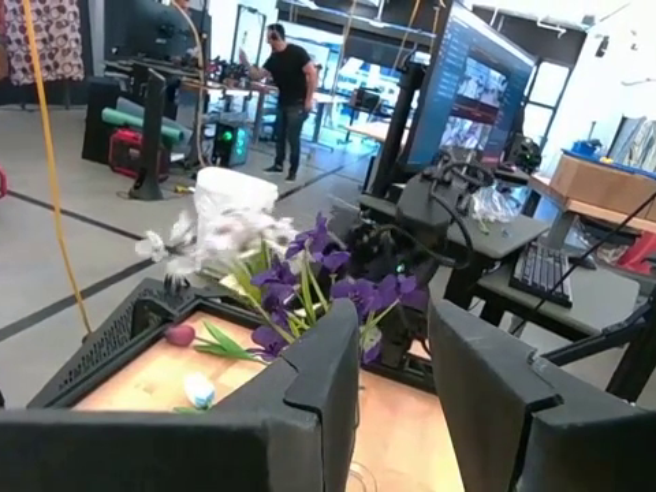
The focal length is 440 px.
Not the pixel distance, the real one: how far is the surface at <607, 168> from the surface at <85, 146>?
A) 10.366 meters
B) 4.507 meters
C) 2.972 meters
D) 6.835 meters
B)
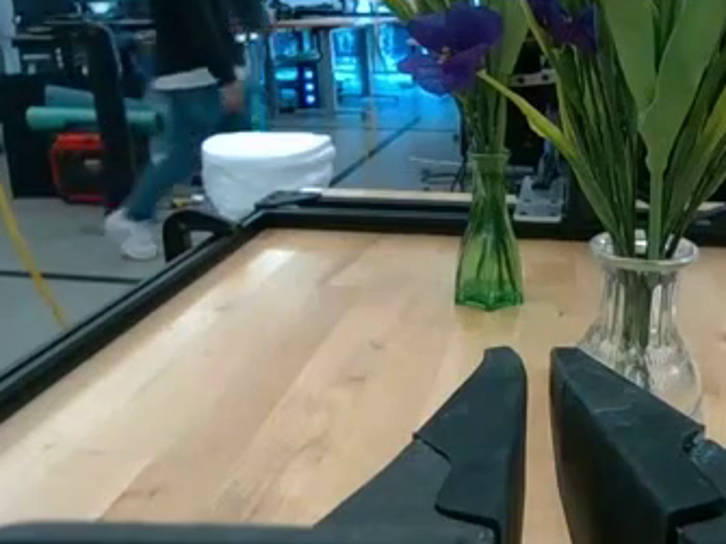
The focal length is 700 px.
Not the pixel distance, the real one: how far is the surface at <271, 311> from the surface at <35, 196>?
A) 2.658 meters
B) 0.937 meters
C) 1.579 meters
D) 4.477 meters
D)
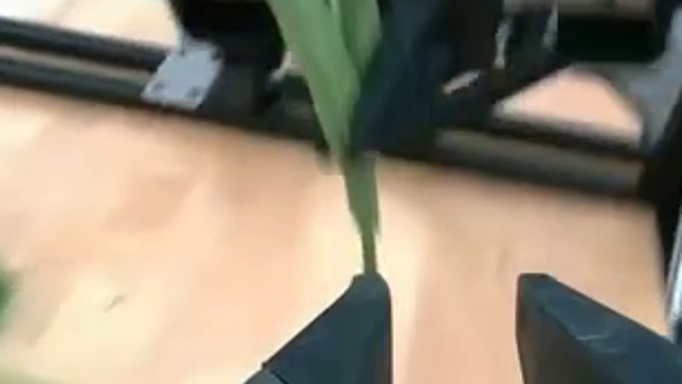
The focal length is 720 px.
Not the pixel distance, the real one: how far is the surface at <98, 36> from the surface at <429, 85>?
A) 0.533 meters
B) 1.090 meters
A)
